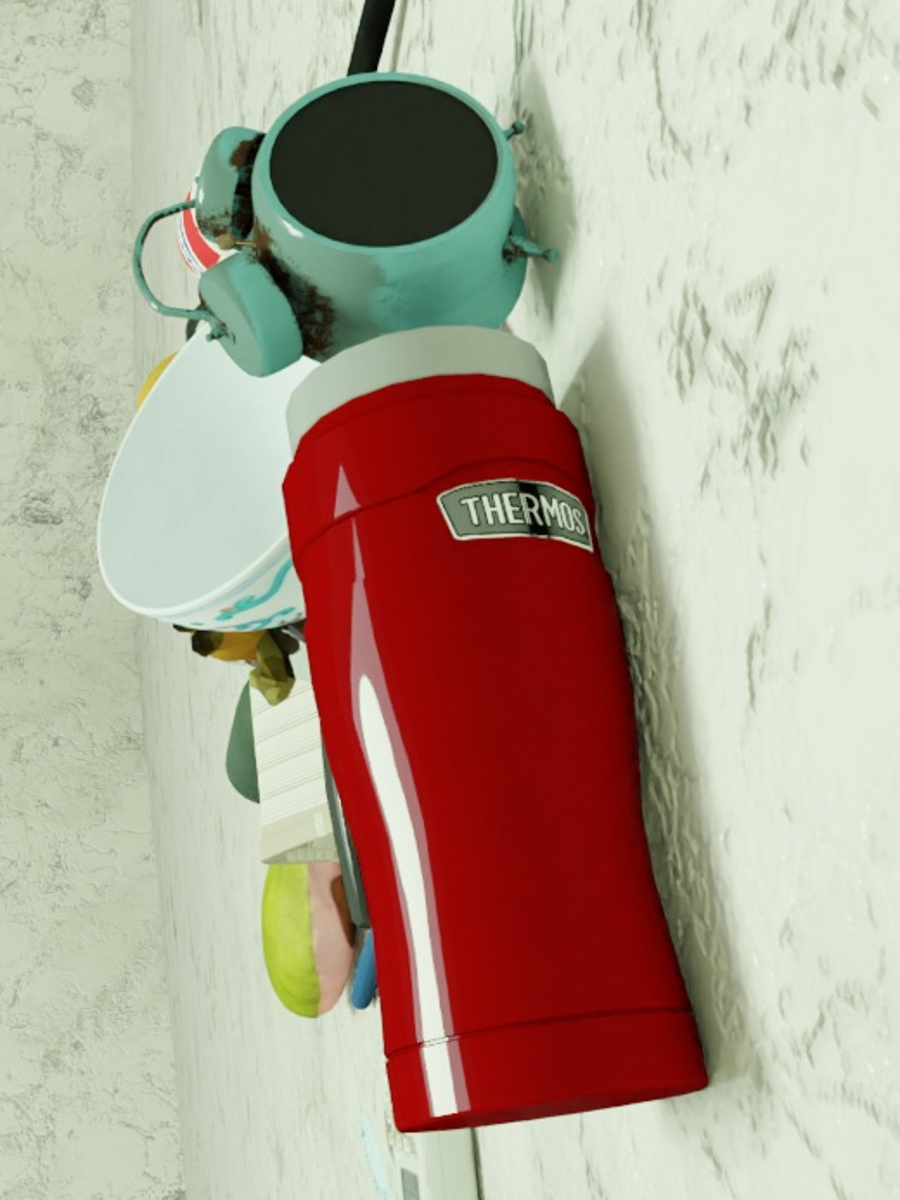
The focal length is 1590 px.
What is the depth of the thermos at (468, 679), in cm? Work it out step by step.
Opposite edges: (402, 332), (555, 1116)
True size across the view ≈ 21.6 cm
Apparent size = √((555 − 402)² + (1116 − 332)²) = 799 px
Depth = focal length × true size / apparent size = 1590 × 21.6 / 799 = 43.0 cm
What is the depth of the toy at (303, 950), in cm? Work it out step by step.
Opposite edges: (308, 864), (314, 1019)
True size across the view ≈ 8.5 cm
Apparent size = √((314 − 308)² + (1019 − 864)²) = 155 px
Depth = focal length × true size / apparent size = 1590 × 8.5 / 155 = 87.2 cm
